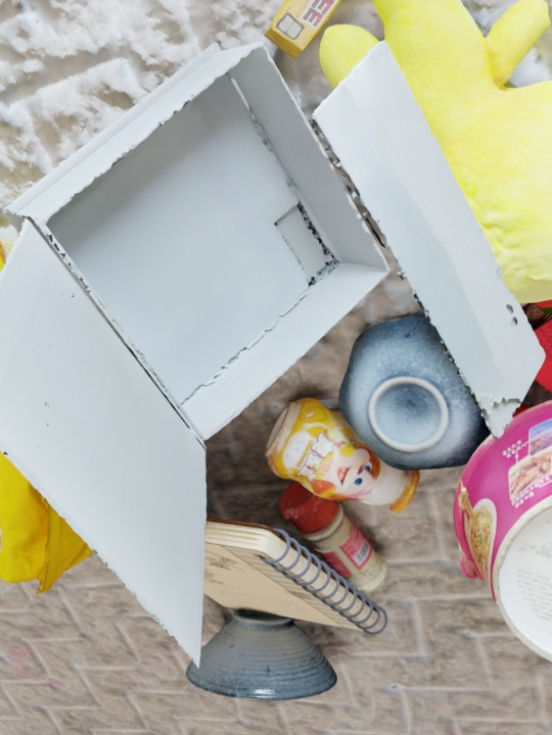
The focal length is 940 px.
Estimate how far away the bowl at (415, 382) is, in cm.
60.6
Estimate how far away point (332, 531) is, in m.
0.73
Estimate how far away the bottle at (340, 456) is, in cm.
68.0
